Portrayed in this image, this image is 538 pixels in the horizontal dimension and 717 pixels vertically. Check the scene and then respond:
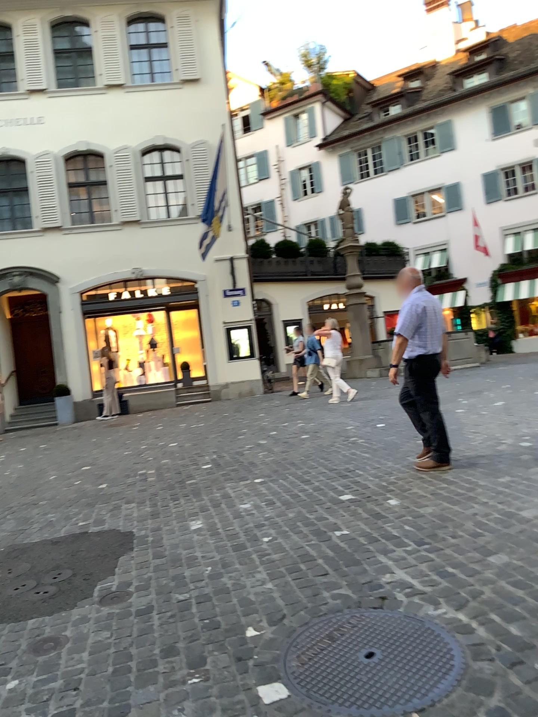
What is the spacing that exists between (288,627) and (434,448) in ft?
8.07

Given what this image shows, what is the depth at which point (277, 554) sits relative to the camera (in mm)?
3416

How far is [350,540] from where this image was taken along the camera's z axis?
3506 mm

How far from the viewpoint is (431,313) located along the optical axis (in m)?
4.67

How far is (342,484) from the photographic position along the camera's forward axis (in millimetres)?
4695

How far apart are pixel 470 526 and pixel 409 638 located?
1.23 meters

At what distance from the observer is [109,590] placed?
10.5 feet

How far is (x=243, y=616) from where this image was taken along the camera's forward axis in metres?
2.73

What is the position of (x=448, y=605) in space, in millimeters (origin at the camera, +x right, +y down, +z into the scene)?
(804, 1132, 2645)

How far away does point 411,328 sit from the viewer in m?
4.66

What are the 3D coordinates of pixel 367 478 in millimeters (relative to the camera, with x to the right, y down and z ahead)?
(794, 1026, 4750)

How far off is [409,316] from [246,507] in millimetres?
1923

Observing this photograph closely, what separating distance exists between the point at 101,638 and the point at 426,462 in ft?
9.49

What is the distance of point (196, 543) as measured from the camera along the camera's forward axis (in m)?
3.74

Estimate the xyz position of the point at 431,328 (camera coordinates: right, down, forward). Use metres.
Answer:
(1.29, -0.18, 4.67)

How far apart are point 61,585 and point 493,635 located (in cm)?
230

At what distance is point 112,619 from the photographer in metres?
2.88
